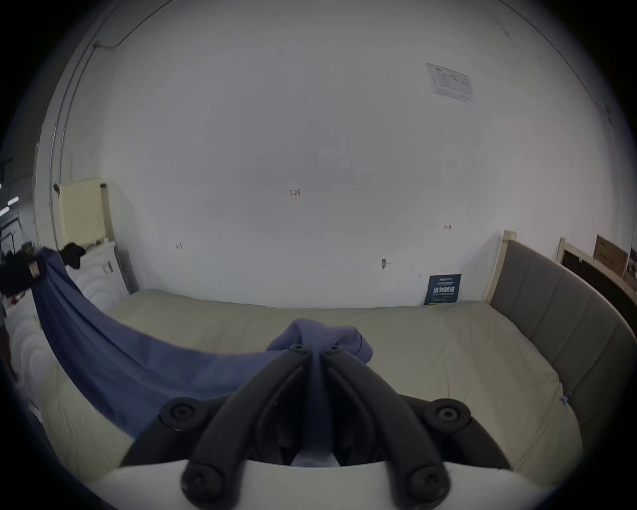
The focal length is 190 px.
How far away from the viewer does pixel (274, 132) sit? 58.5 cm
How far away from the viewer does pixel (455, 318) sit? 59.8 cm
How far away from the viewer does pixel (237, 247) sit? 76.0 cm
